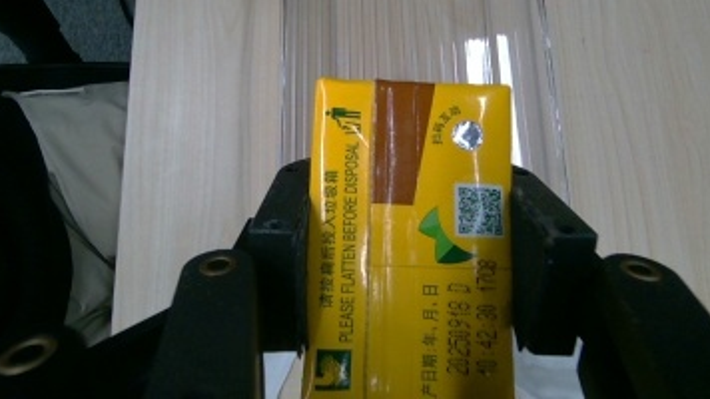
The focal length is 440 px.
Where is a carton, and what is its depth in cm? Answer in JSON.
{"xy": [409, 228], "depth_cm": 6.9}
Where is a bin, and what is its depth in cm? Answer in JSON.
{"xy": [336, 30], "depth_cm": 32.7}
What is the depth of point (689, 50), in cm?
35.4
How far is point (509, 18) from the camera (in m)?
0.344
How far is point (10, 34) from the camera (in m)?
0.481
